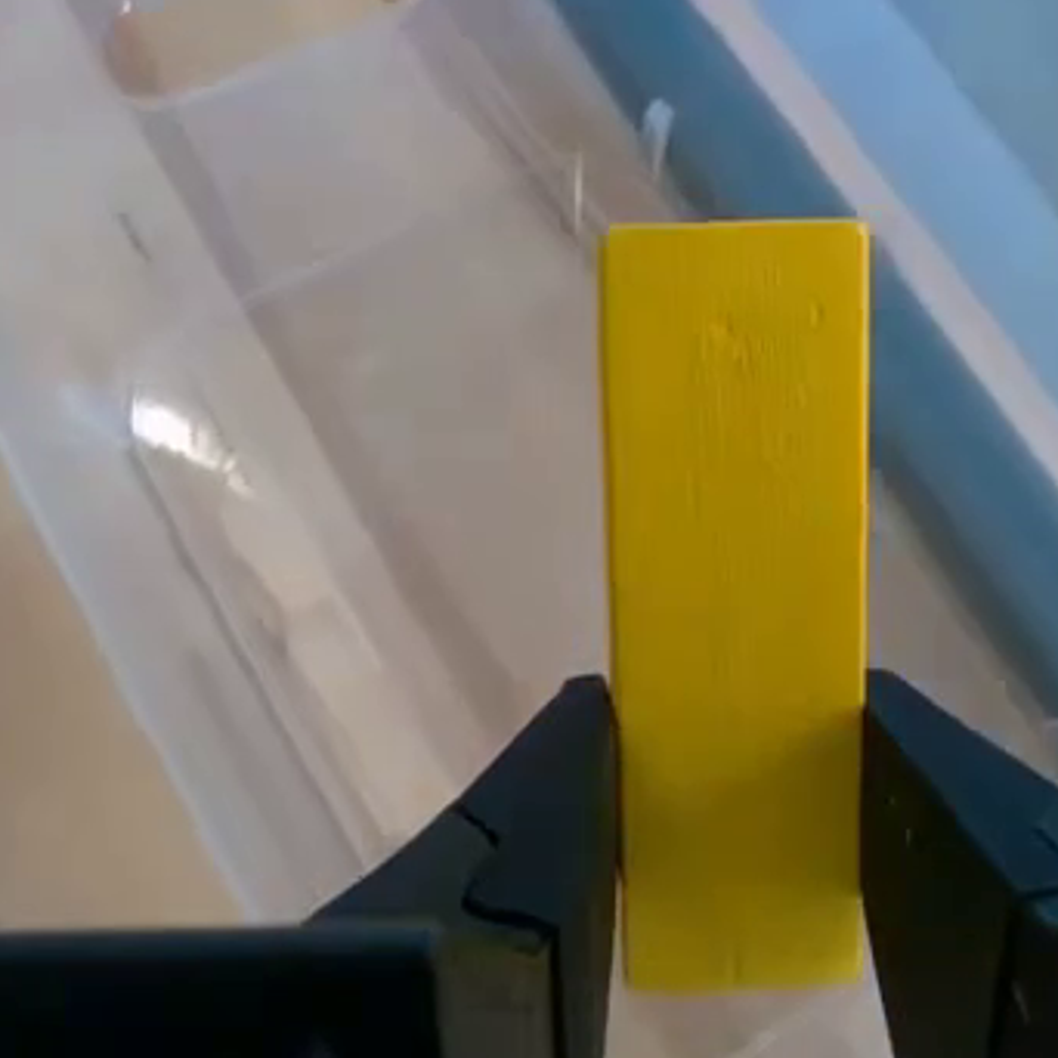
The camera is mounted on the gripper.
1. What gripper opening do I need for the flat yellow wooden bar?
(A) 2.4 centimetres
(B) 4.2 centimetres
A
2. Longest side of the flat yellow wooden bar — how long?
(A) 7.2 centimetres
(B) 34.2 centimetres
(C) 15.7 centimetres
(D) 3.3 centimetres
A
3. Estimate depth: the flat yellow wooden bar.
(A) 2.6 centimetres
(B) 9.1 centimetres
(C) 4.9 centimetres
(D) 16.9 centimetres
B
